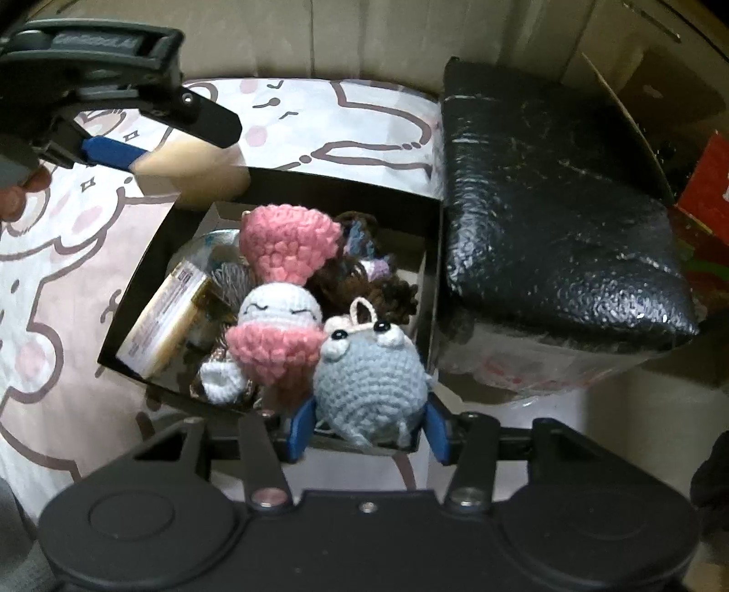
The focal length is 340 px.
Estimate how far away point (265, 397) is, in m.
0.177
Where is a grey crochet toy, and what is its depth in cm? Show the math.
Pixel: (370, 377)
Edges: (358, 446), (385, 321)
Span in the image = sqrt((385 - 358)^2 + (446 - 321)^2) = 128 px
Real span ≈ 4.8 cm
Distance from the camera = focal length * real span / span in the image = 340 * 4.8 / 128 = 12.8 cm
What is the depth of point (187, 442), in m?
0.072
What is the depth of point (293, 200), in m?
0.259
